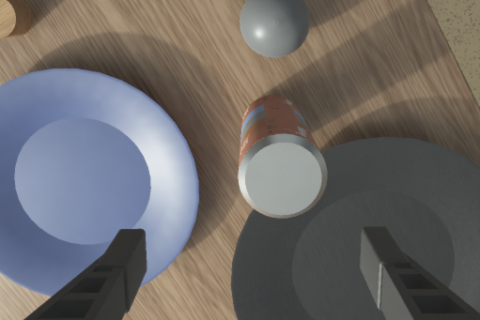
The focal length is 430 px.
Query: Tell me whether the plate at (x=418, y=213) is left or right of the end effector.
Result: right
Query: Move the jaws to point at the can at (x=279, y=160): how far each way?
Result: right by 15 millimetres and up by 4 millimetres
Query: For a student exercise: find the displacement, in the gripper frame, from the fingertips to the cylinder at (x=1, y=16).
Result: left by 195 millimetres, up by 87 millimetres and forward by 198 millimetres
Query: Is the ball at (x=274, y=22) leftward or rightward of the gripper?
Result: right
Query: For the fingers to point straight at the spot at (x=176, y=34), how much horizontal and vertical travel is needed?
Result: left by 65 millimetres and up by 73 millimetres
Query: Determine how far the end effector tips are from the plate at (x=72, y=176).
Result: about 281 millimetres
